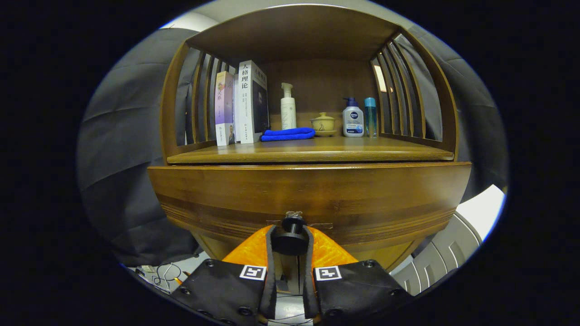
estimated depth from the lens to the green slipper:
can't see any green slipper
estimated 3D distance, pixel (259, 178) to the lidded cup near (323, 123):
324mm
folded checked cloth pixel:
folded checked cloth not visible
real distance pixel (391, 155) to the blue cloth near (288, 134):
262mm
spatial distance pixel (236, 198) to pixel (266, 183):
45mm
